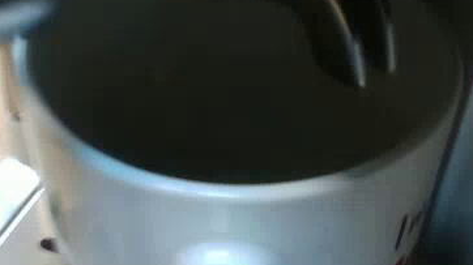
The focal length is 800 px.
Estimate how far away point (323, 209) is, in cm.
13.0
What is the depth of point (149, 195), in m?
0.127
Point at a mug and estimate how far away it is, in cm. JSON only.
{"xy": [238, 195], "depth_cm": 12.5}
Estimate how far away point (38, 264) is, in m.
0.235
